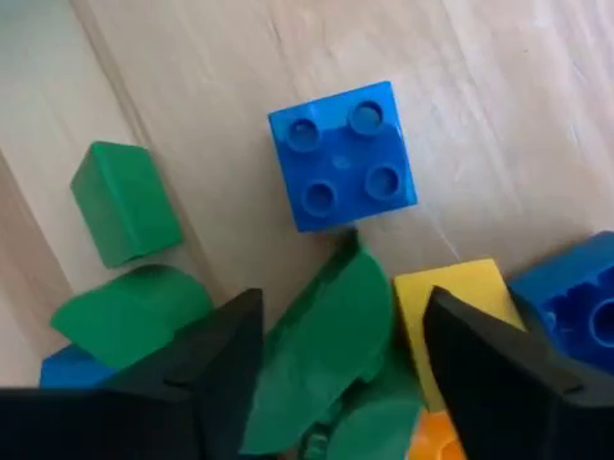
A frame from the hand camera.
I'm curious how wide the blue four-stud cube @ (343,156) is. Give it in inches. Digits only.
1.1
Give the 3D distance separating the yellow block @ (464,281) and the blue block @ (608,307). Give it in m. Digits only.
0.035
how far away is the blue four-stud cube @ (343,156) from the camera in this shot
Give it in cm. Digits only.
9.4
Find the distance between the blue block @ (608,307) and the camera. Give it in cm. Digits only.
10.2
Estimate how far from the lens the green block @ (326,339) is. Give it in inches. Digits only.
3.7
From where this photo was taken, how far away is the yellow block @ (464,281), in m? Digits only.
0.108
